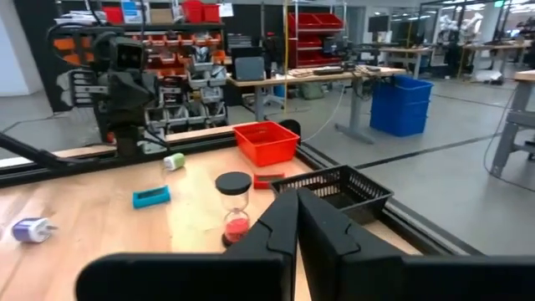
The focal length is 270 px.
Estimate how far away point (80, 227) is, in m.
0.417
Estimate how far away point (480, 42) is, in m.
4.644
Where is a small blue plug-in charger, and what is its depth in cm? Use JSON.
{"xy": [156, 196], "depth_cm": 47.1}
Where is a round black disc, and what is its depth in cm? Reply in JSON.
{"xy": [232, 182], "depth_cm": 34.0}
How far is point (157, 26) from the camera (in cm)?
184.9
